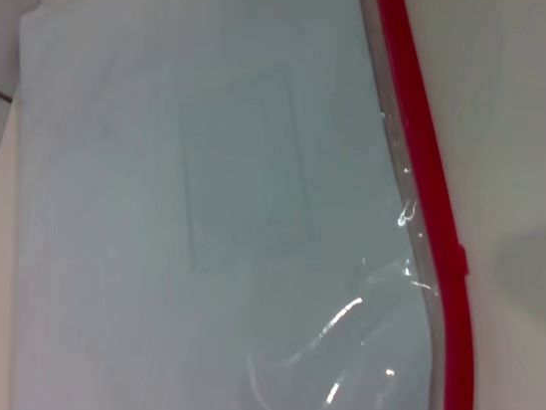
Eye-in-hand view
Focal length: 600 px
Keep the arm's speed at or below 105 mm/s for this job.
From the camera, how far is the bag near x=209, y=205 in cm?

29 cm

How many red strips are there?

Just one

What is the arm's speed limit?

105 mm/s

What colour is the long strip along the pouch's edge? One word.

Red

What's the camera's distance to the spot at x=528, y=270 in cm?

22 cm

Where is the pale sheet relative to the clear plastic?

The pale sheet is under the clear plastic.

